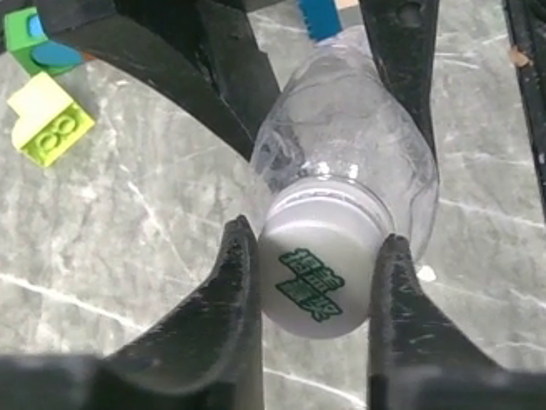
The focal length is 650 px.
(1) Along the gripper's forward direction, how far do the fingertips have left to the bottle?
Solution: 2.6cm in the pointing direction.
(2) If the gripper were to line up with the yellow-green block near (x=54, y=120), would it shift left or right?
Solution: Pretty sure it's left.
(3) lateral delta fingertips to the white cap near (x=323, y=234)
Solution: Around 0.2cm left.
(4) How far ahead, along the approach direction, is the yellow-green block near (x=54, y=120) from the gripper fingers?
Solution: Roughly 22.2cm.
